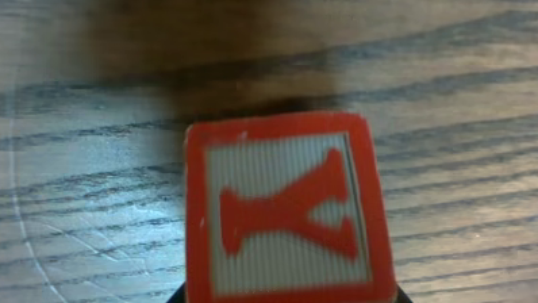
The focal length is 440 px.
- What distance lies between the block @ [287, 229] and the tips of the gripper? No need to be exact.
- About 3 cm.
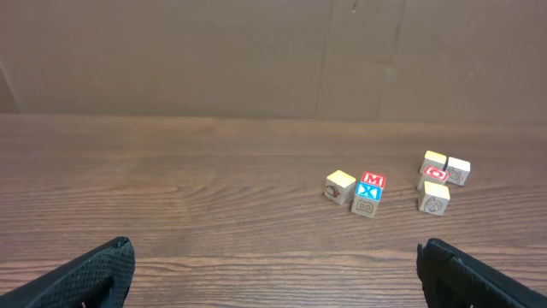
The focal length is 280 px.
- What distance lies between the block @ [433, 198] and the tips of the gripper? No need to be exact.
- About 34 cm.
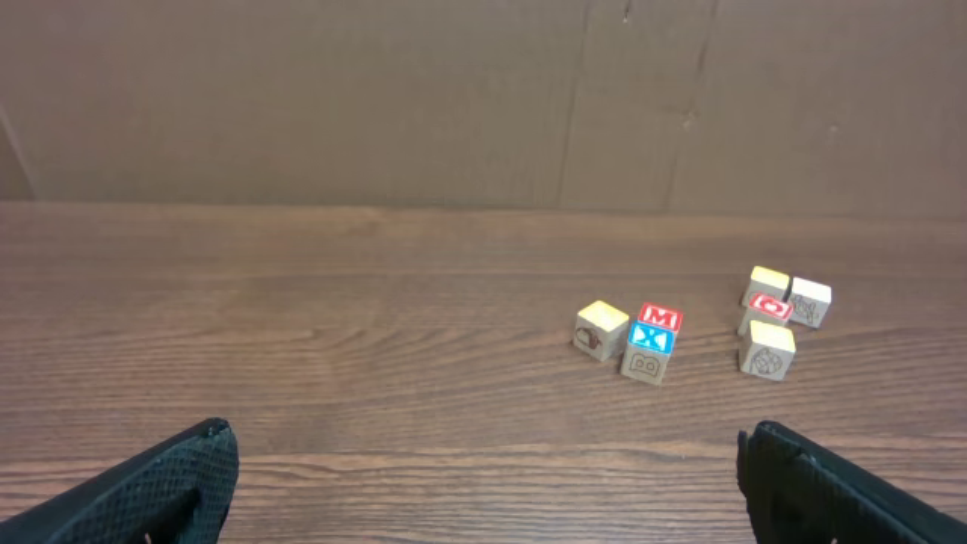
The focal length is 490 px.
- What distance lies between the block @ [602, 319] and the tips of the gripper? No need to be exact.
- About 29 cm.
